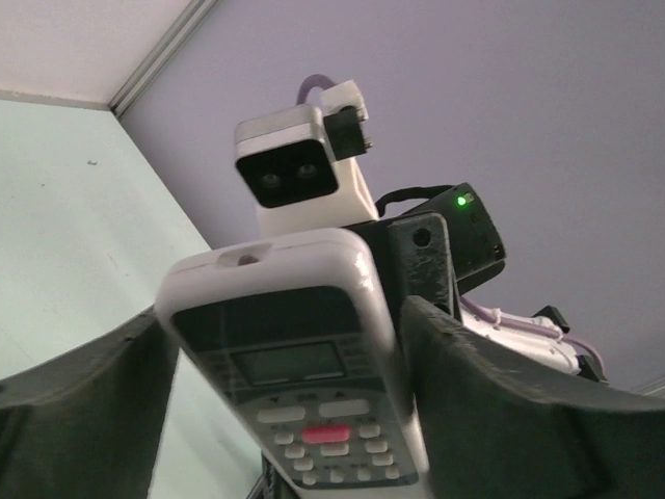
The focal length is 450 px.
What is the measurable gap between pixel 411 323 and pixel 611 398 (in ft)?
0.24

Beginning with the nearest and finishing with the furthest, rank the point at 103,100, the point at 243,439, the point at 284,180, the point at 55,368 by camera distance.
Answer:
the point at 55,368, the point at 284,180, the point at 243,439, the point at 103,100

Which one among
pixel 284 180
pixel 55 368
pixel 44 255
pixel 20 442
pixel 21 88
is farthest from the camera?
pixel 21 88

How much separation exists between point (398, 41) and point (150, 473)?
802 millimetres

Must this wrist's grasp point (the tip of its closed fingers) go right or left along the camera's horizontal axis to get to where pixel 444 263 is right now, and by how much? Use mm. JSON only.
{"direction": "right", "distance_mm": 60}

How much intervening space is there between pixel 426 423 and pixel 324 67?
31.23 inches

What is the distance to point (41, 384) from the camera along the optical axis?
0.242 feet

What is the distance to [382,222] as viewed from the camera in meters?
0.20

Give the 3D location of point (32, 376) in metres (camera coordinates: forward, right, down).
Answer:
(0.078, -0.056, 0.024)

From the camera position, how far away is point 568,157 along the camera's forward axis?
0.74 m

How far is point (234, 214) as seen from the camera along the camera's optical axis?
926 mm

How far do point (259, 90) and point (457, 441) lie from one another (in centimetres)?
85.3

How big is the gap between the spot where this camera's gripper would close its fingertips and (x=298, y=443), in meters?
0.04

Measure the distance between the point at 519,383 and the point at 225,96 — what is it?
89.9 centimetres

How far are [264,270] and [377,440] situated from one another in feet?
0.23

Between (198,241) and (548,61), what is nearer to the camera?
(548,61)

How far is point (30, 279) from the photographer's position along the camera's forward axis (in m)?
0.53

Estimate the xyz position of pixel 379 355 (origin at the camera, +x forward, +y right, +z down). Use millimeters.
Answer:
(115, 12, 27)

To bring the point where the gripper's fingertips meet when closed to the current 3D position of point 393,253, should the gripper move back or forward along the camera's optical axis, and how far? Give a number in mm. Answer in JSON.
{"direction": "forward", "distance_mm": 50}

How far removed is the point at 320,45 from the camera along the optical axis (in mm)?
813

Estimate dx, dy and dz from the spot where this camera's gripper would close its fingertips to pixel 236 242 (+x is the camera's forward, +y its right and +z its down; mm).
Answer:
(788, -192, -34)

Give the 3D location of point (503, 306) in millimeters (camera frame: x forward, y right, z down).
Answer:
(819, 302, 101)

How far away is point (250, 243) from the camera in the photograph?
10.8cm

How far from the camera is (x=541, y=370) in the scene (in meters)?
0.09

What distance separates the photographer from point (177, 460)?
21.56 inches

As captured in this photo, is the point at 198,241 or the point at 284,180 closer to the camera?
the point at 284,180

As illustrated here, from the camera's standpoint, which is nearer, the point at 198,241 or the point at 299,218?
the point at 299,218
